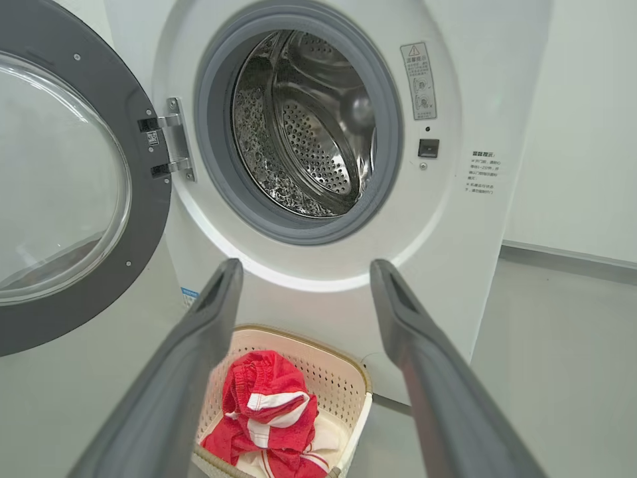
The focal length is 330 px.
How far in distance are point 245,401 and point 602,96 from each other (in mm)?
941

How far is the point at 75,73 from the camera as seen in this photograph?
39.3 centimetres

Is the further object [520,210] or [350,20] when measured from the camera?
[520,210]

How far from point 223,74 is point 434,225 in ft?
1.212

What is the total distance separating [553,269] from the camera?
98.5 centimetres

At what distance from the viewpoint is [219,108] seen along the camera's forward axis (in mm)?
526

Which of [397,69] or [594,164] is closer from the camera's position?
[397,69]

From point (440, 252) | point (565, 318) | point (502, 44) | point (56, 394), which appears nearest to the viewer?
point (502, 44)

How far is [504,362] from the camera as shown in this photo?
0.679 m

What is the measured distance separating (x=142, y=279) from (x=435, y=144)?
0.915 metres

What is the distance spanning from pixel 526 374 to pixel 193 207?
0.721 m

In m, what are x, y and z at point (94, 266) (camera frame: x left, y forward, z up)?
(0.319, 0.439, -0.038)

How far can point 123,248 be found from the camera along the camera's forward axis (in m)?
0.472

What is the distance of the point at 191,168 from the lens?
21.71 inches

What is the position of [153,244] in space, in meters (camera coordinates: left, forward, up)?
(0.270, 0.517, -0.008)

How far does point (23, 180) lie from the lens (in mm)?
344

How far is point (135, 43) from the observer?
0.478 meters

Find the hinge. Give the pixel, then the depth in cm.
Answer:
(174, 142), 52.2 cm
